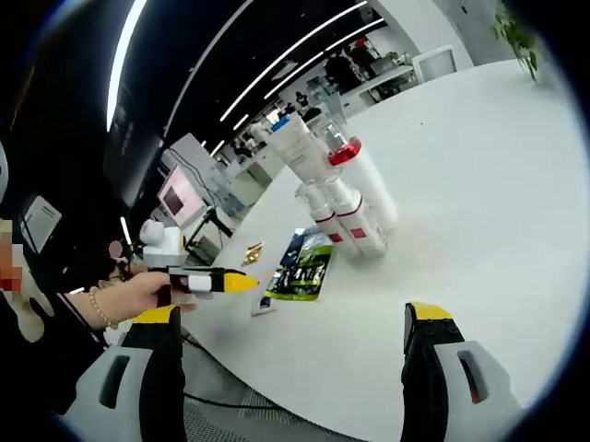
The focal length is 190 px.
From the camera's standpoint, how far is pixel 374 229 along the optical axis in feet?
0.681

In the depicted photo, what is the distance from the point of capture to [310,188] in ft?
0.681

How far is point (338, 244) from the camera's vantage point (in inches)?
9.31

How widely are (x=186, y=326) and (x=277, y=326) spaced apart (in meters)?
0.362

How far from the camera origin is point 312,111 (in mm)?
2331

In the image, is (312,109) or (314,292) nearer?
(314,292)

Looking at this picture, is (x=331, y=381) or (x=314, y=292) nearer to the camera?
(x=331, y=381)

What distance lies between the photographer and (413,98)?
547 mm

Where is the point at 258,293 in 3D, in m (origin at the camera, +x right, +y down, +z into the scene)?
(-0.061, 0.133, 0.345)

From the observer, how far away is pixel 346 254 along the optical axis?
0.250m

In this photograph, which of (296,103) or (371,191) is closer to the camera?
(371,191)

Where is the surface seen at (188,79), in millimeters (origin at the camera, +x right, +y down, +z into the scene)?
(-1744, -2423, 2310)

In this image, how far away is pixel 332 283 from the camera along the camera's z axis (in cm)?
24.9

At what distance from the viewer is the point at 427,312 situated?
0.071 meters

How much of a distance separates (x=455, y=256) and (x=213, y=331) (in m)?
0.432

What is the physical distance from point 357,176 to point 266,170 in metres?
3.122

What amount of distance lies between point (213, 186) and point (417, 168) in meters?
4.181
